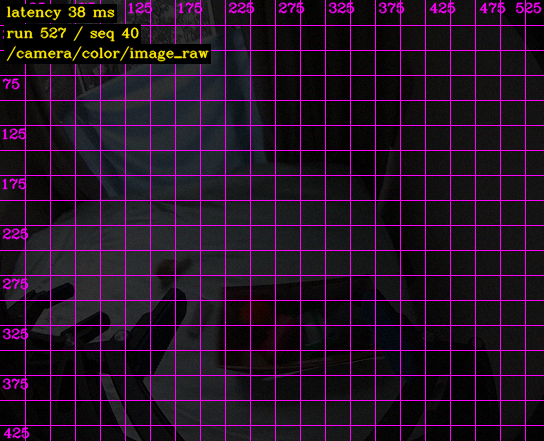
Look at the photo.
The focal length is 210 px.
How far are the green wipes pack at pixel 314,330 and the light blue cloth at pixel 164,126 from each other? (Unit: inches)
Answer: My estimate is 42.7 inches.
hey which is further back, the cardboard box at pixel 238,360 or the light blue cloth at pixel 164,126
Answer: That would be the light blue cloth.
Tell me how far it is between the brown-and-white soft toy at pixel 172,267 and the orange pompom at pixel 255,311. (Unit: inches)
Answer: 11.9 inches
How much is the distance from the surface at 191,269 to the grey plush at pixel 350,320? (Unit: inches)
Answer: About 17.7 inches, straight-line.
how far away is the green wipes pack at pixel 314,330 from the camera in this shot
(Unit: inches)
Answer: It's roughly 15.1 inches from the lens.
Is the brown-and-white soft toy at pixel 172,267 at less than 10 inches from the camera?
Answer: No
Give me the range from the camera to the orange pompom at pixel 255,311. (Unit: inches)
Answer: Its depth is about 15.8 inches.
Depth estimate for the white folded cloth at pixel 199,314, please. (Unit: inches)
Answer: Roughly 18.3 inches.
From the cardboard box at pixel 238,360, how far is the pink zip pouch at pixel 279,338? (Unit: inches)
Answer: roughly 4.7 inches
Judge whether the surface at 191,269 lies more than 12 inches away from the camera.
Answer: Yes
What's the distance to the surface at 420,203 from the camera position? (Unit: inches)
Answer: About 22.6 inches.
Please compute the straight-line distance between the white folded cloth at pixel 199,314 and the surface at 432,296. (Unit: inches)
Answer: Straight line: 27.7 inches.
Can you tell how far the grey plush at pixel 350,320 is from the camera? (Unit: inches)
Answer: 13.7 inches or so.
